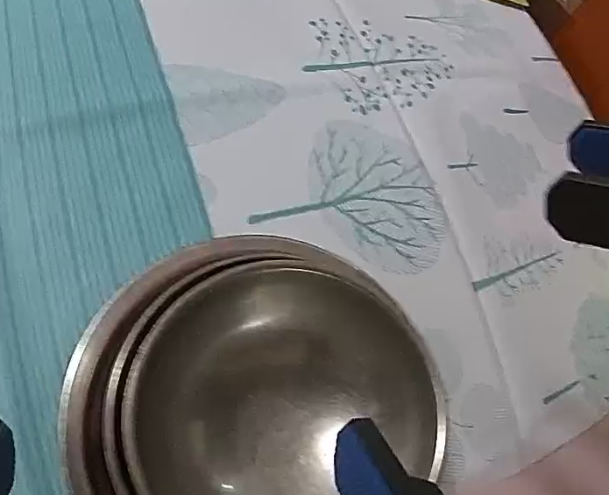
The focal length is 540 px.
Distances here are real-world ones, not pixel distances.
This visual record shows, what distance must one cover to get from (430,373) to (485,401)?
110 millimetres

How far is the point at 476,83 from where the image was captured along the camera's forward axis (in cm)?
39.1

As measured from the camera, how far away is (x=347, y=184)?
30.6 centimetres

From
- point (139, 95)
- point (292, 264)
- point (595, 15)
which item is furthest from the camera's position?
point (595, 15)

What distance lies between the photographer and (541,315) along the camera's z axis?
0.325 m

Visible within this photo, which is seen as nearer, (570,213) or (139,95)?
(570,213)

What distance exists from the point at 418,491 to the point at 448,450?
193 millimetres

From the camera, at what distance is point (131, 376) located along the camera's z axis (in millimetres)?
157

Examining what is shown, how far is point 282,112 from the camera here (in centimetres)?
31.0

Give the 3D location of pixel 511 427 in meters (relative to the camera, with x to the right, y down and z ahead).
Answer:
(0.125, 0.099, 0.287)

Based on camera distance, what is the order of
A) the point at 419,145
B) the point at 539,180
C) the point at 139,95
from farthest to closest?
the point at 539,180 > the point at 419,145 > the point at 139,95

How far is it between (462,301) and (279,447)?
16.7 cm

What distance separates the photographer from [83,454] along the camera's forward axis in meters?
0.157

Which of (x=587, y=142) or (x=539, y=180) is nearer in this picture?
(x=587, y=142)

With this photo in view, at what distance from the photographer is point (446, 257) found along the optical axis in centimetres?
31.2

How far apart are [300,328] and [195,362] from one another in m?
0.039

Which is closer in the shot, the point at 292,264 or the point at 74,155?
the point at 292,264

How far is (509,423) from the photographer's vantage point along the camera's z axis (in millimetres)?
287

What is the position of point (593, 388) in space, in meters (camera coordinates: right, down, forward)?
(0.204, 0.088, 0.324)

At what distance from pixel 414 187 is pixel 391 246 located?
0.047 meters

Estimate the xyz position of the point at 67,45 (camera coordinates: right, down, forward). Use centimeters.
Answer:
(-13.2, -12.2, 27.9)

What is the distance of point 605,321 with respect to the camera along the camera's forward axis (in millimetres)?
351

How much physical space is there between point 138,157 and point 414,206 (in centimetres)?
16.0
